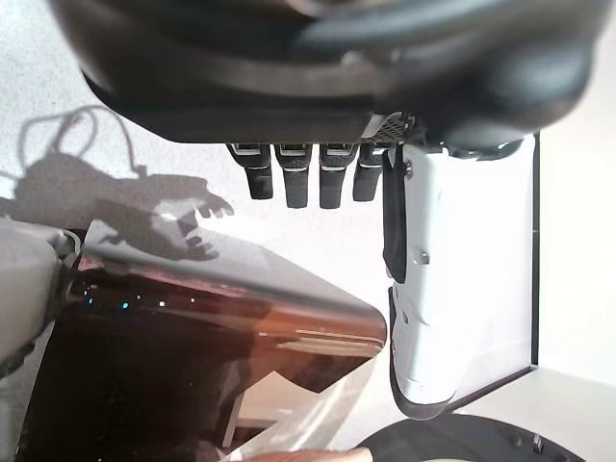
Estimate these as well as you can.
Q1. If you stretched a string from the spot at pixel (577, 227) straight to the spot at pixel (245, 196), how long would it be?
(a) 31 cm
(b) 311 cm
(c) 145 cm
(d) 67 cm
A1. c

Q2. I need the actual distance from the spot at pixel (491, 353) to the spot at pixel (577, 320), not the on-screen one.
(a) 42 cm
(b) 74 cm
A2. a

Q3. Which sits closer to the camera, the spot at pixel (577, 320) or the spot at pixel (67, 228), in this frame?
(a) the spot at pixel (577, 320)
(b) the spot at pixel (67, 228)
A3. b

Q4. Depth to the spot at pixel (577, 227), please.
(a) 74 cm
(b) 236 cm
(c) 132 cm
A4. c

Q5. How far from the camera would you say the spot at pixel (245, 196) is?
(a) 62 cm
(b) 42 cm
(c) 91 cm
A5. a

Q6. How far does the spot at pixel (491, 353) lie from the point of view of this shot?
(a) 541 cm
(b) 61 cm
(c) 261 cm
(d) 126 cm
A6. d

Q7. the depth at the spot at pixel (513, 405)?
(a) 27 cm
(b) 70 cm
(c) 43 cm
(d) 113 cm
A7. d

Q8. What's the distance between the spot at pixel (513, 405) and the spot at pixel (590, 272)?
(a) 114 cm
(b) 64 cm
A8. b

